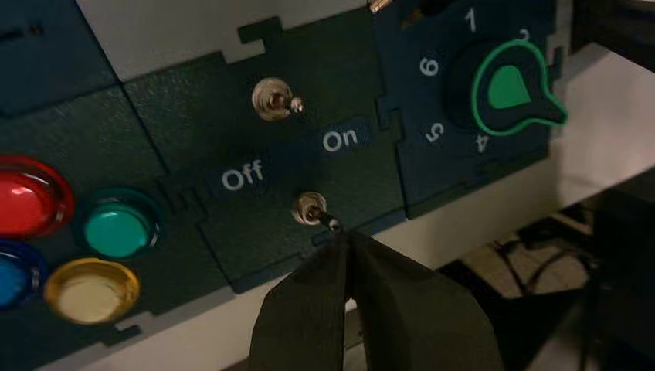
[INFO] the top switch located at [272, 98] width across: 17 mm
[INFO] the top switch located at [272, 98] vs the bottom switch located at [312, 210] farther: the bottom switch
